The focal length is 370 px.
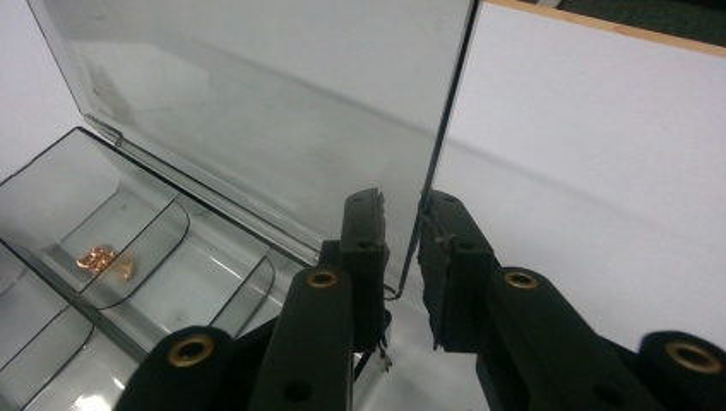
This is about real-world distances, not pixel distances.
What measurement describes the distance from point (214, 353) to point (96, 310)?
147mm

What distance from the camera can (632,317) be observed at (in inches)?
6.32

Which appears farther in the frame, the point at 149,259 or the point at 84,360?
the point at 149,259

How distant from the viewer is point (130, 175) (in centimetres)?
22.0

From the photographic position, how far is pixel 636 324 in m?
0.159

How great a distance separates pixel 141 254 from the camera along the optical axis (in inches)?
7.51

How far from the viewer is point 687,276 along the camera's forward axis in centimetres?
16.9

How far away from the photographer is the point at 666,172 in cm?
20.0

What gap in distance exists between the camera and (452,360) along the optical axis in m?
0.156

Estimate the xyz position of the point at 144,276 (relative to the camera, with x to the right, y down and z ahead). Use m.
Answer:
(-0.107, 0.035, 0.183)

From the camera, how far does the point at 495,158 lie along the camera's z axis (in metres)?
0.212

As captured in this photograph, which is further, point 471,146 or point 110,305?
point 471,146

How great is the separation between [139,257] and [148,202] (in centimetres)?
3.5

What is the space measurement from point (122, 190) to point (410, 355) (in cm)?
18.4

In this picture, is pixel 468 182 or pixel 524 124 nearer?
pixel 468 182

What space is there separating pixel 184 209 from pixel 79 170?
0.062 meters

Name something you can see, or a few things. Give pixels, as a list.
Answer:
- raised lid (274, 110)

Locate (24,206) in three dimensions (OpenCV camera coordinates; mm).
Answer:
(-161, 0, 177)
